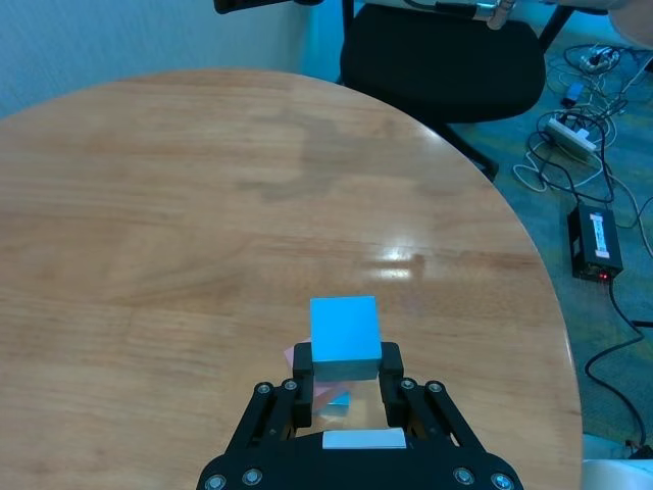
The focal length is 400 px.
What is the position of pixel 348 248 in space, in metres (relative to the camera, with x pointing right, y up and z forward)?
(0.022, 0.000, 0.327)

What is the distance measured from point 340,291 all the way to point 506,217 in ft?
0.533

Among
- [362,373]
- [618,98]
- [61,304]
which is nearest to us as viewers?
[362,373]

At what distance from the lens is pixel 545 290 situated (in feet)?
1.004

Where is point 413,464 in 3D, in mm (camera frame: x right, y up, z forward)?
(23, -53, 98)

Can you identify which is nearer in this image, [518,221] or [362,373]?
[362,373]

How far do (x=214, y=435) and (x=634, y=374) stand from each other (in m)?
1.191

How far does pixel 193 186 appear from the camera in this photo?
1.193 ft

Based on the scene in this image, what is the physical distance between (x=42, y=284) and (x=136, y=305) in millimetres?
80

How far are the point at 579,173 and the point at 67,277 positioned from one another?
5.245 ft

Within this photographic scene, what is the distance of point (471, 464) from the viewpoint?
0.097m

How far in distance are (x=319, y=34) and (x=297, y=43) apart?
13.6 cm

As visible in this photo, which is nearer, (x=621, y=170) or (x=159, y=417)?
(x=159, y=417)

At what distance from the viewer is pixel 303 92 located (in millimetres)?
440

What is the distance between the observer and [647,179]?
1.409 m

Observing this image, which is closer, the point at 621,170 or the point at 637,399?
the point at 637,399

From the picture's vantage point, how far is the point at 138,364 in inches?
10.75

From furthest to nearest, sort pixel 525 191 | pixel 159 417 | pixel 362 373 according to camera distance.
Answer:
pixel 525 191, pixel 159 417, pixel 362 373

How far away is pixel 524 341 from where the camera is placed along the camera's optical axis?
0.929 ft

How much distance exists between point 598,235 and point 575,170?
0.356 m

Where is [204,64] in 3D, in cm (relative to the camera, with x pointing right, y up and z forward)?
(-22.7, 35.6, 76.9)

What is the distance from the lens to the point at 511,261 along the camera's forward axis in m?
0.320

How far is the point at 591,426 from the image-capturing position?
96.0 centimetres
